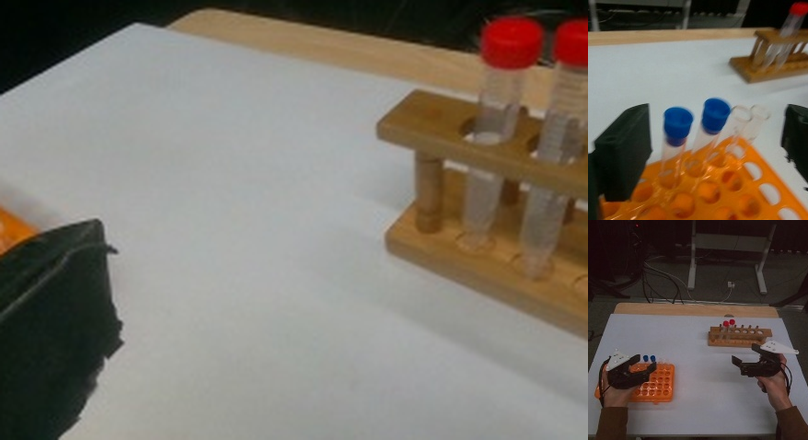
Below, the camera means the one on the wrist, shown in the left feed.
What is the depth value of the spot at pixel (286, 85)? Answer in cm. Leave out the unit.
46.8
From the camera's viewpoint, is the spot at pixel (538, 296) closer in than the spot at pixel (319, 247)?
Yes
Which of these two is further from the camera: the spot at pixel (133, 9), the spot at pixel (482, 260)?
spot at pixel (133, 9)
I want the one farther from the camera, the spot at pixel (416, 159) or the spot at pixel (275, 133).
spot at pixel (275, 133)
